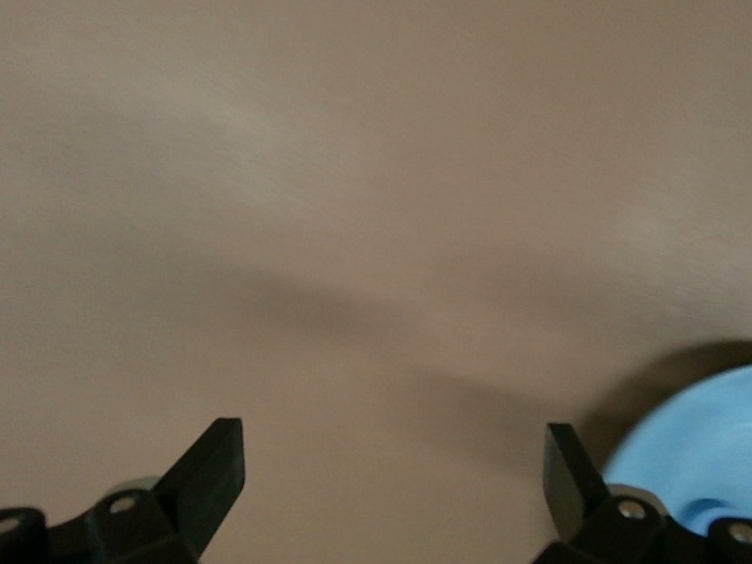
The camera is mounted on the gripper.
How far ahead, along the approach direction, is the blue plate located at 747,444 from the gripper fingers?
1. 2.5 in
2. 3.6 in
2. 3.6 in
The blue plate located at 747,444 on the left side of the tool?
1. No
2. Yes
1. No
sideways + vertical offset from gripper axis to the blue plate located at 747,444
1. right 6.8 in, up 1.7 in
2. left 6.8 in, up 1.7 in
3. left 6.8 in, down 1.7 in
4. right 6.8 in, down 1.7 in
4. right 6.8 in, down 1.7 in
